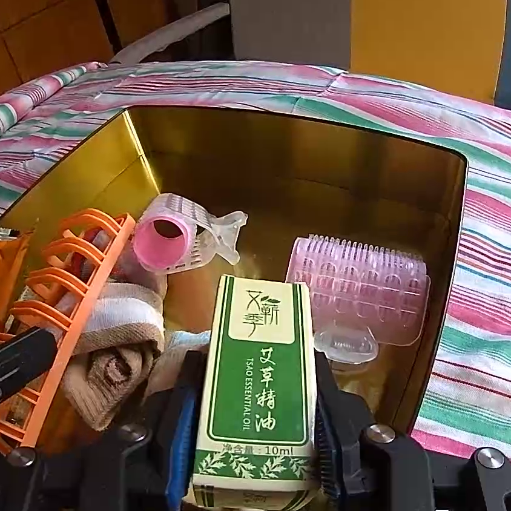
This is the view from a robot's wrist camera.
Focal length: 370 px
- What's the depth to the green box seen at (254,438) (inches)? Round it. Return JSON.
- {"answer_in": 3}
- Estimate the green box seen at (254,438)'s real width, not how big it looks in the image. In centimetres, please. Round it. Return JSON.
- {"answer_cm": 3}
